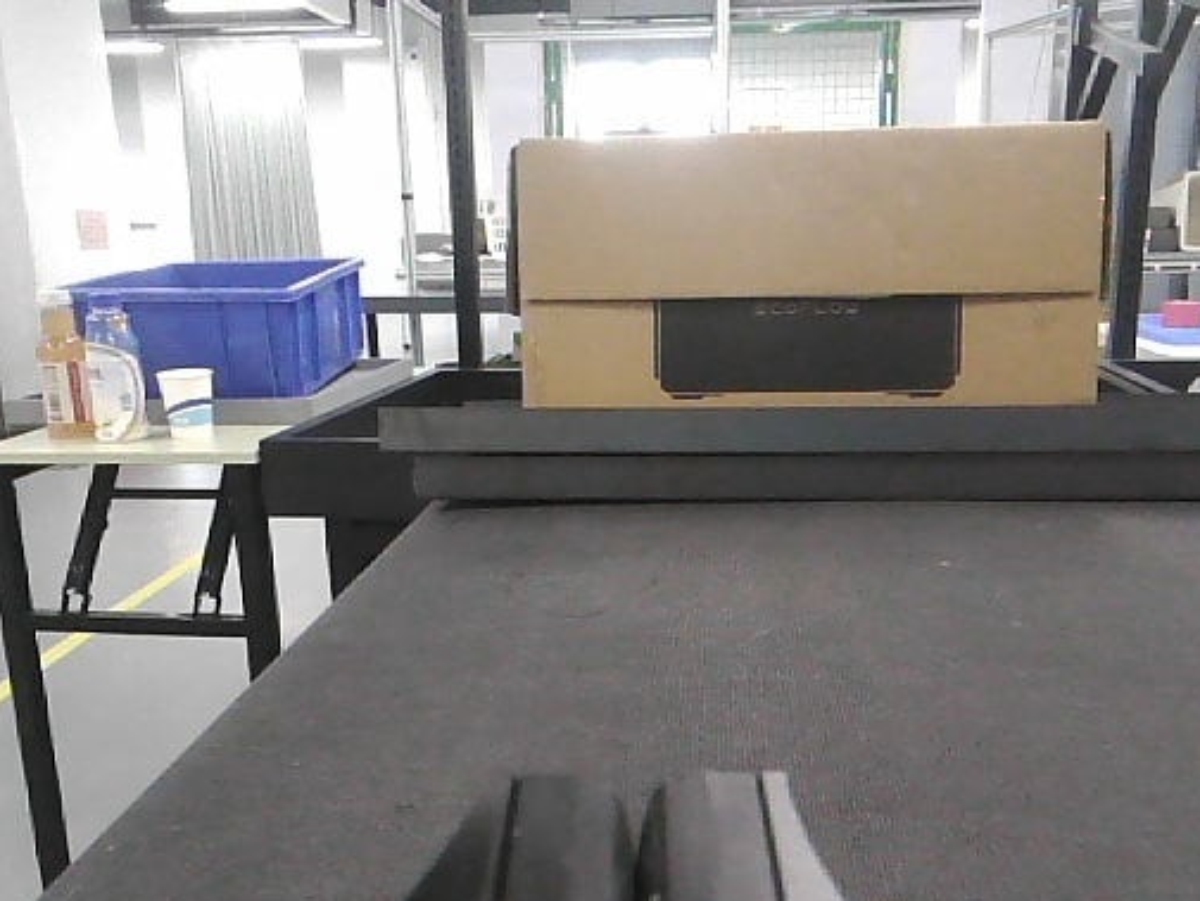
1. Give an estimate of the overall length of the cardboard box at (809, 265).
0.48m
2. As seen in the photo, which lies farther from the camera: the paper cup at (186, 395) or the cardboard box at (809, 265)?
the paper cup
3. Tell me the width of the cardboard box at (809, 265) in the real world.
0.22m
4. Camera distance of the blue bin at (226, 322)?
1.54m
